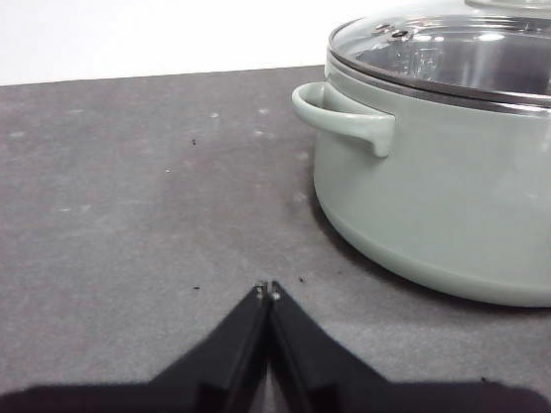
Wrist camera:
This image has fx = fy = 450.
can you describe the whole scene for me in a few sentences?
a pale green pot with a clear lid sits on the right side of a mottled grey surface, partly cut off by the edge of the photo. the rest of the surface is mostly empty apart from a few small dark specks, and the background behind it is plain white. the dark tips of the gripper poke in at the bottom.
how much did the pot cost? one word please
unknown
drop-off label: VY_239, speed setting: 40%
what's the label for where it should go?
it's VY_239
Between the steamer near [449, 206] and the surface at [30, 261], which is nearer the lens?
the steamer near [449, 206]
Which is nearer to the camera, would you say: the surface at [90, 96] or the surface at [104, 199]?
the surface at [104, 199]
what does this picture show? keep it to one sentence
it shows a light green cooking pot with a see-through lid on a grey surface, with a dark gripper reaching in from the bottom.
